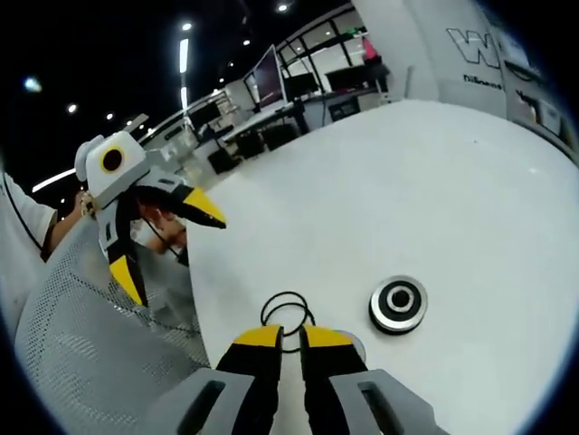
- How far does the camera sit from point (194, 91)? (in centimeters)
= 339.0
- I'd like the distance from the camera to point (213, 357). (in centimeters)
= 13.8
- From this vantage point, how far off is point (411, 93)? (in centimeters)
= 114.6
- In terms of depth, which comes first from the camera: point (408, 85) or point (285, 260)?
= point (285, 260)
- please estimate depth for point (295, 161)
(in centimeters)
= 40.6
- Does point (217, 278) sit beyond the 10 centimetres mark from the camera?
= Yes
